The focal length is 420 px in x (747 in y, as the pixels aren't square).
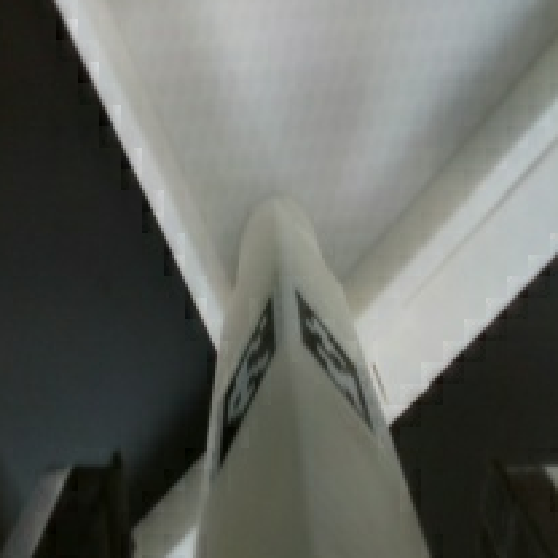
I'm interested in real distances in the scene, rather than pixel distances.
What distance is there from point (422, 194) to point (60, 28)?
0.475 ft

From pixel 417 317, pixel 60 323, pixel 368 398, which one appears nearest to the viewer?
pixel 368 398

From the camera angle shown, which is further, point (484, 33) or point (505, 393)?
point (505, 393)

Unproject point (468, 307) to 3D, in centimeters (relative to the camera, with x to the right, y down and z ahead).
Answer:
(6.9, 0.6, 15.5)

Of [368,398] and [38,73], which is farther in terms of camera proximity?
[38,73]

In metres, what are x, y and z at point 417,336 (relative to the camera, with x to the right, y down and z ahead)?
(0.051, 0.012, 0.156)

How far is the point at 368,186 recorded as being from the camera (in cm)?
17.3

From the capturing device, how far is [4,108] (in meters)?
0.162

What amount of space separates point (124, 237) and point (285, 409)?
0.123 metres

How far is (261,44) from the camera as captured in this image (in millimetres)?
161

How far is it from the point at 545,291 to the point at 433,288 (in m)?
0.069

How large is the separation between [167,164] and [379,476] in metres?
0.106

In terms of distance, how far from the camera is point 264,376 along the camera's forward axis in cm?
8.5

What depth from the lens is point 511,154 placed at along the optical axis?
0.147m

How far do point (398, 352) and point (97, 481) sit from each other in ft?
0.363

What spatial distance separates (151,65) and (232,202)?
4.2 centimetres

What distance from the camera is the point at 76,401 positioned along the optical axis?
18.6 cm

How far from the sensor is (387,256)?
0.166 m

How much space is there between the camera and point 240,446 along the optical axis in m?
0.082

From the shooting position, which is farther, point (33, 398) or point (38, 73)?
point (33, 398)

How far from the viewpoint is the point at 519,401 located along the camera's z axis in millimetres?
197

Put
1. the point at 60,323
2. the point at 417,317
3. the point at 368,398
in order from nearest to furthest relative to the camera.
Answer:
the point at 368,398 < the point at 417,317 < the point at 60,323

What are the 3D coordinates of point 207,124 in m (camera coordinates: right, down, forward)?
(-0.028, -0.034, 0.166)
